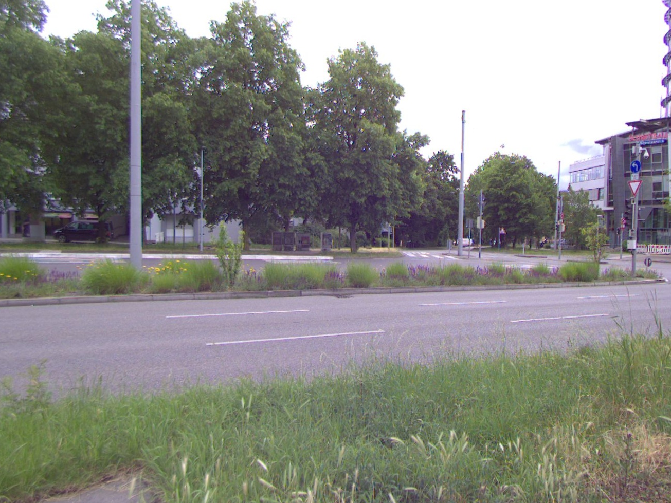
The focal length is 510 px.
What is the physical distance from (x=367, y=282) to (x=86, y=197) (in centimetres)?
2320

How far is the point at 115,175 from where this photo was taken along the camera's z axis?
2882 cm

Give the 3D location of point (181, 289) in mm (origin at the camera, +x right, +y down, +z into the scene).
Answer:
(-3984, 940, 13392)

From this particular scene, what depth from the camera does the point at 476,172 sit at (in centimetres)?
6957

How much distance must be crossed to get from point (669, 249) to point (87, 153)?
55.6 meters

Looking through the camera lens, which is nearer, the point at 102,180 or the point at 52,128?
the point at 52,128

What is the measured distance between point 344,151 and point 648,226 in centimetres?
5774

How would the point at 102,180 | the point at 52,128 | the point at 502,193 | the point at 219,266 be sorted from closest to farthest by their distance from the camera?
the point at 219,266
the point at 52,128
the point at 102,180
the point at 502,193

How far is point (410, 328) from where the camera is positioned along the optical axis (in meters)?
8.60

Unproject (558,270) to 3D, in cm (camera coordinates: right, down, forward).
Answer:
(910, 75, 2029)

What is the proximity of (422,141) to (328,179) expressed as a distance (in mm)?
7336

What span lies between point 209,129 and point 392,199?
1329 cm

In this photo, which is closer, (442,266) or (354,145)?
(442,266)

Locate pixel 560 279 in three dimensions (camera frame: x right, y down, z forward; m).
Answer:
(8.91, 1.04, 19.60)

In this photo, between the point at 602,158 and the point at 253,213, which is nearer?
the point at 253,213

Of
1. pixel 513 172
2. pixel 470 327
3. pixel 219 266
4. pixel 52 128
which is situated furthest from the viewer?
pixel 513 172

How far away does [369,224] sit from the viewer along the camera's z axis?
122ft

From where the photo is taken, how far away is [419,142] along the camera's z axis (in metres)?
35.8

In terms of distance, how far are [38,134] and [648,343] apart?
1190 inches

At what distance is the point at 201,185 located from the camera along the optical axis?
108ft

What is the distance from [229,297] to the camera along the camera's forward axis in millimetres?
13171

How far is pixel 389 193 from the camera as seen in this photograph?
36298mm

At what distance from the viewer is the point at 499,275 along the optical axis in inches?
738
